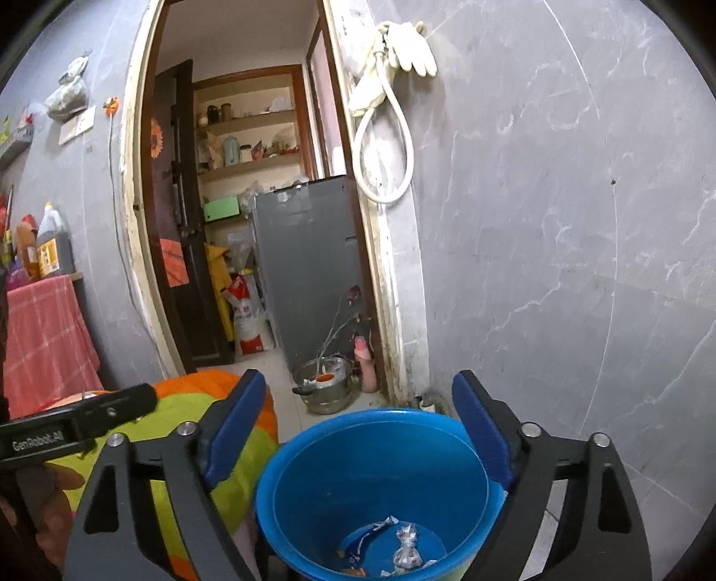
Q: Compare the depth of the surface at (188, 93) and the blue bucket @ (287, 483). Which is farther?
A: surface at (188, 93)
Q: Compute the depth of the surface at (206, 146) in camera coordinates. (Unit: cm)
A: 156
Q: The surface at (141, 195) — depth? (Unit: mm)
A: 585
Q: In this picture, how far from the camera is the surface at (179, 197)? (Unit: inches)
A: 49
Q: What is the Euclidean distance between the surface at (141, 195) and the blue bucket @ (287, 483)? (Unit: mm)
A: 822
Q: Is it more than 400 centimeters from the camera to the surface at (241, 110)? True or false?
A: False.
